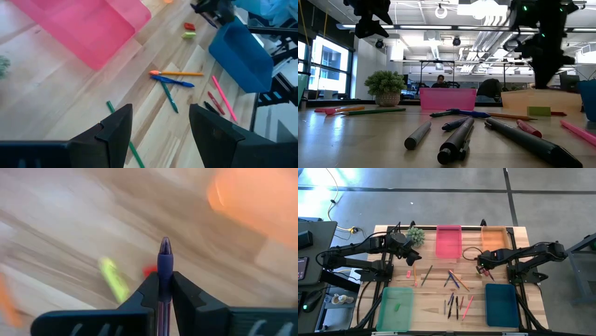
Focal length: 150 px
the blue pen at pixel <173, 81> range from camera: 0.409 m
the blue pen at pixel <173, 81> side-to-side offset: right 0.052 m
Euclidean distance to the orange pencil at pixel <179, 74> from fingertips: 0.331 m
